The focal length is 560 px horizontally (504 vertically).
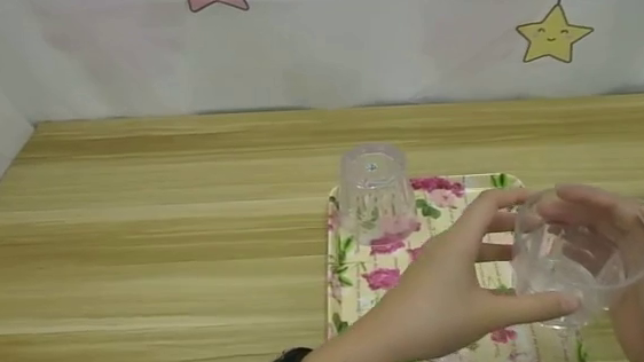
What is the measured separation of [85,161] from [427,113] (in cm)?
44.0

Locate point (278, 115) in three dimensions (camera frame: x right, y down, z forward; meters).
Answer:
(-0.057, -0.100, 0.776)

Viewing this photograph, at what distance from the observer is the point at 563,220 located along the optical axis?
0.38m

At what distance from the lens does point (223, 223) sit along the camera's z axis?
608mm

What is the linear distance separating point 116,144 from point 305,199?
0.940 ft

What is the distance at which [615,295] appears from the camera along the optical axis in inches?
13.96

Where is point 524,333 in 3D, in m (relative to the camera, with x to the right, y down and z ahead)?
(0.177, 0.148, 0.475)

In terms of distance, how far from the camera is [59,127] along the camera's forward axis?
2.574 feet

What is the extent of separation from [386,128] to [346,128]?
2.06 inches

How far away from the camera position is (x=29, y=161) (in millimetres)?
729

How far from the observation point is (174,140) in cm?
75.0

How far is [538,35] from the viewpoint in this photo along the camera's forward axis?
0.68m

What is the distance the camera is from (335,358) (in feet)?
0.99

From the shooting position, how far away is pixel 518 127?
69.0cm

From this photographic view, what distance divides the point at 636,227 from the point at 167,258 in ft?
1.41

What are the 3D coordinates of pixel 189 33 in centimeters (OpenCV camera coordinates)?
(-16.0, -20.0, 70.4)
